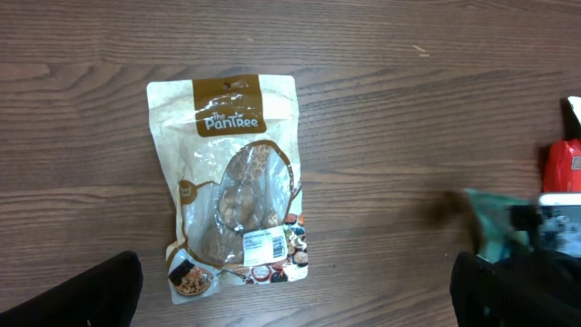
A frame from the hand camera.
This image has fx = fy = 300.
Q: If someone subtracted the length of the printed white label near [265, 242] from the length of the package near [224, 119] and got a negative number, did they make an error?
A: Yes
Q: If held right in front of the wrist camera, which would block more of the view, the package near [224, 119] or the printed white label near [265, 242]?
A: The package
